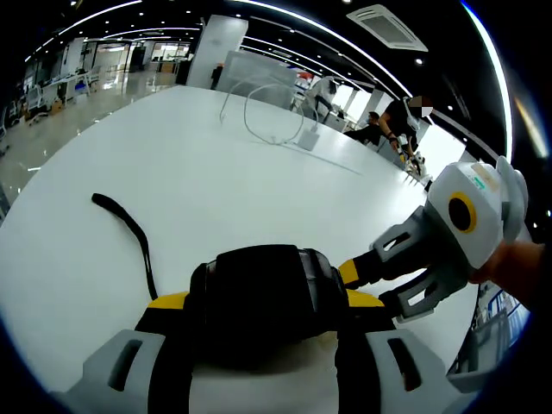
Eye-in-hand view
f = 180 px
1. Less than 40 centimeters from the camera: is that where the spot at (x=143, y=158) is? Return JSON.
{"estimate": true}
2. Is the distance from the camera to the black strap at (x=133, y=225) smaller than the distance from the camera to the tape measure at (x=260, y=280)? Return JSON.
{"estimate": false}
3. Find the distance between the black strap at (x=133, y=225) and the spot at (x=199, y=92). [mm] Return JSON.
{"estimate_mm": 803}
